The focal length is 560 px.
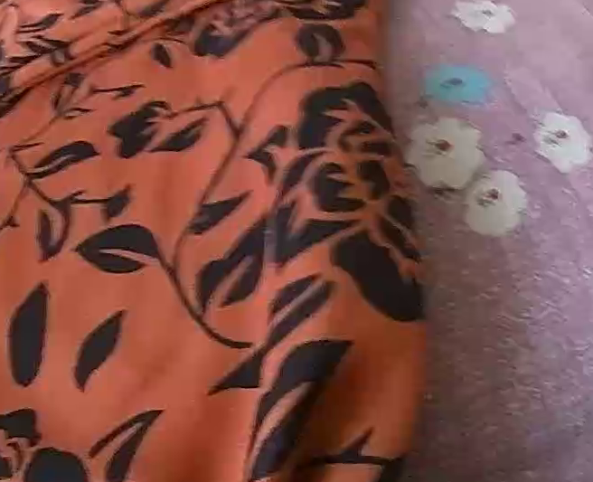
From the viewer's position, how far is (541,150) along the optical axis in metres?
0.14

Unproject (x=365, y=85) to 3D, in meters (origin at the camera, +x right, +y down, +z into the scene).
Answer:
(0.019, -0.045, 0.154)

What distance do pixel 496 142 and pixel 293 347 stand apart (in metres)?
0.09

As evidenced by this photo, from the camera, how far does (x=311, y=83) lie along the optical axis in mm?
155

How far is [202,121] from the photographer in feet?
0.55

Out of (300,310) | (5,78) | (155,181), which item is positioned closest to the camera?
(300,310)

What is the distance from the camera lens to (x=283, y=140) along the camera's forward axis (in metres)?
0.14

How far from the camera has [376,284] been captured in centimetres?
10.5

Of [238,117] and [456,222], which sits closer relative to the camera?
[456,222]

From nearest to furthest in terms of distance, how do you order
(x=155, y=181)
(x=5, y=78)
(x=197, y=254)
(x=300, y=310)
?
(x=300, y=310), (x=197, y=254), (x=155, y=181), (x=5, y=78)

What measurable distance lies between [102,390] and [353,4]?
0.503ft

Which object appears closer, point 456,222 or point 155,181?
point 456,222

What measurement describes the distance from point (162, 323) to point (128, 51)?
14.0 cm

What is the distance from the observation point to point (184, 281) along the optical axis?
134 mm

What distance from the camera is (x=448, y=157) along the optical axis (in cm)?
15.2

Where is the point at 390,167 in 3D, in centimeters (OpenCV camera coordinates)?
(2.2, -1.8, 13.2)

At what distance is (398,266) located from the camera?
109 millimetres

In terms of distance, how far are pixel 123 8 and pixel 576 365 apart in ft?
0.77

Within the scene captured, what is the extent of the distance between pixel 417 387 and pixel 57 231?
0.12 meters

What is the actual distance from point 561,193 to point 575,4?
0.09 metres

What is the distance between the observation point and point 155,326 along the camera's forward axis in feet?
0.42

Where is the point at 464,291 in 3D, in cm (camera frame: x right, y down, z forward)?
(4.0, 1.1, 12.9)
